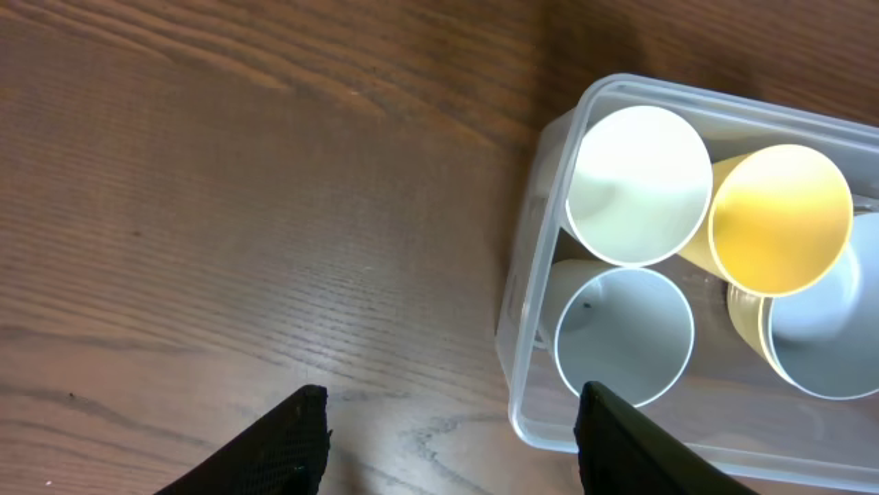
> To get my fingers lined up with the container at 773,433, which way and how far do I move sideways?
26.5 cm to the right.
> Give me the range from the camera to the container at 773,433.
Approx. 35.2 cm.
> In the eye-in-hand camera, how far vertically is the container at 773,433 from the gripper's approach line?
21.6 cm down.
